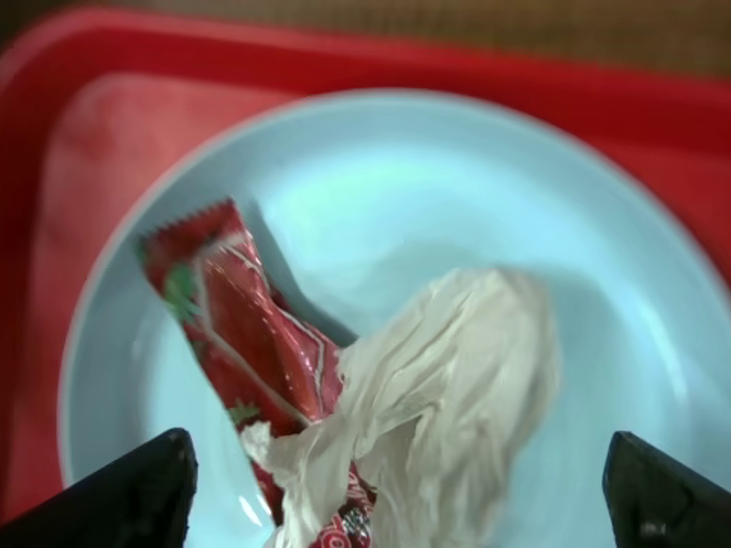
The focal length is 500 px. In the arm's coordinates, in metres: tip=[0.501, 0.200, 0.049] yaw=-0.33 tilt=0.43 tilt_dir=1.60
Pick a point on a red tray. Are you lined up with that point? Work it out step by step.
Red tray: pixel (118, 84)
Spot straight below the gripper: (421, 400)
Error right in the image ≈ -0.101 m
Error up in the image ≈ 0.093 m
Image right, in the arm's axes = (cos(yaw), sin(yaw)) = (cos(-0.33), sin(-0.33)) = (0.946, -0.324)
Image up, in the arm's axes = (-sin(yaw), cos(yaw)) = (0.324, 0.946)
Move = error right · image right + error up · image up = -0.101 · (0.946, -0.324) + 0.093 · (0.324, 0.946) = (-0.065, 0.121) m
Target = tip + move = (0.501, 0.200) + (-0.065, 0.121) = (0.436, 0.321) m
Length of the move = √((-0.065)² + 0.121²) = 0.137 m
Lined up (within 0.02 m)? 0.137 ≥ 0.02, so no
